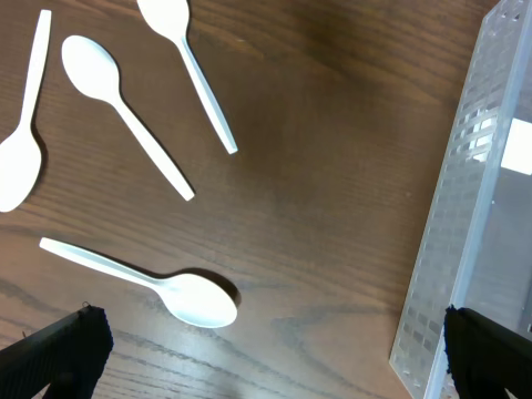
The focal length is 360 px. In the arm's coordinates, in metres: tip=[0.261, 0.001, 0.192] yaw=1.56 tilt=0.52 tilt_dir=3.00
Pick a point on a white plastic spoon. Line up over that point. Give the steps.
White plastic spoon: pixel (167, 26)
Spot straight below the gripper: (253, 256)
Gap right in the image ~ -0.073 m
Gap up in the image ~ 0.189 m
Image right, in the arm's axes = (cos(yaw), sin(yaw)) = (cos(1.56), sin(1.56)) = (0.011, 1.000)
Image up, in the arm's axes = (-sin(yaw), cos(yaw)) = (-1.000, 0.011)
Move = gap right * image right + gap up * image up = -0.073 * (0.011, 1.000) + 0.189 * (-1.000, 0.011) = (-0.190, -0.071) m
Target = tip + move = (0.261, 0.001) + (-0.190, -0.071) = (0.071, -0.070) m
Distance to move = sqrt((-0.190)**2 + (-0.071)**2) = 0.203 m
Already lined up (within 0.02 m)? 0.203 >= 0.02, so no
